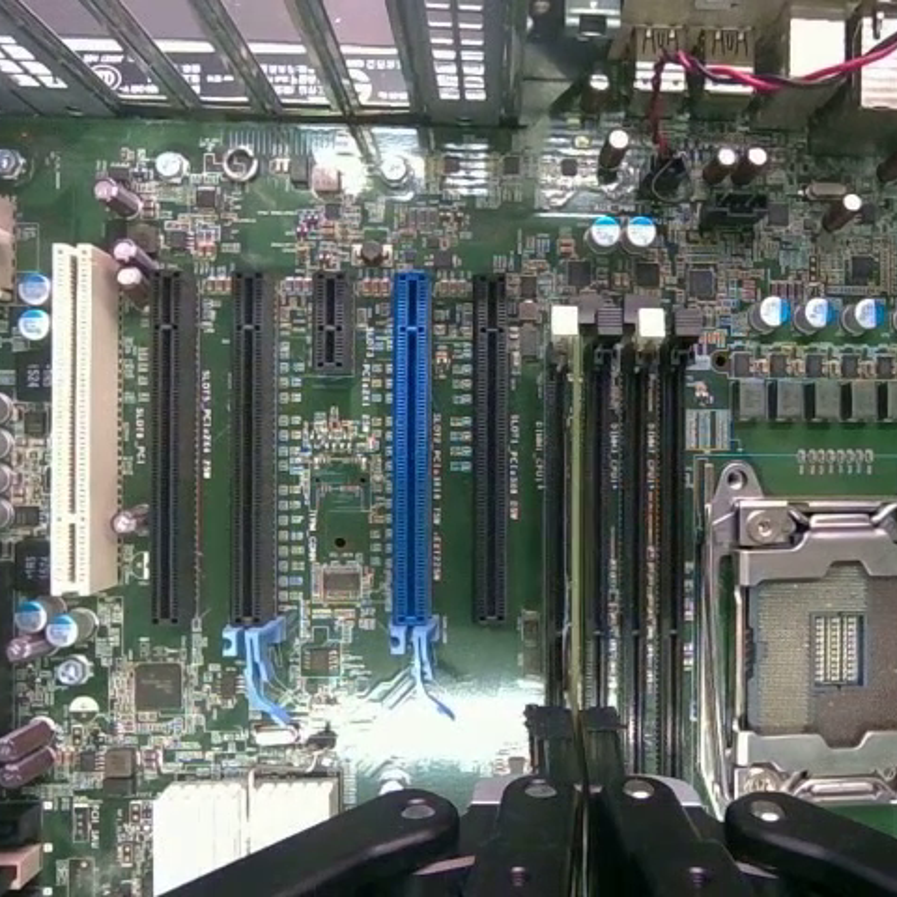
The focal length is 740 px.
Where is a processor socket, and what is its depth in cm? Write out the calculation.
Position in the image: (840, 645)
Edges: (844, 801), (847, 499)
Apparent size = √((847 − 844)² + (801 − 499)²) = 302 px
Physical size ≈ 8.3 cm
Depth = focal length × physical size ÷ apparent size = 740 × 8.3 ÷ 302 = 20.3 cm
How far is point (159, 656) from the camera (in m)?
0.193
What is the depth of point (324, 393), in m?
0.197
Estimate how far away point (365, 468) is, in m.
0.197
